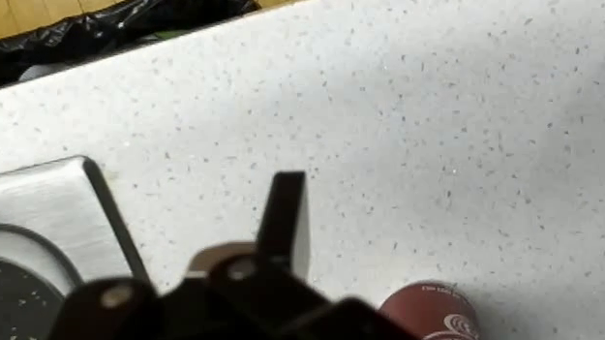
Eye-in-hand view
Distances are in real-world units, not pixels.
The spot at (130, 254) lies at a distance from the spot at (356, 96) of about 0.15 m.
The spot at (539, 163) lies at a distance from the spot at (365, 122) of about 0.09 m.
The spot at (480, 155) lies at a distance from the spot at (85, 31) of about 0.51 m.
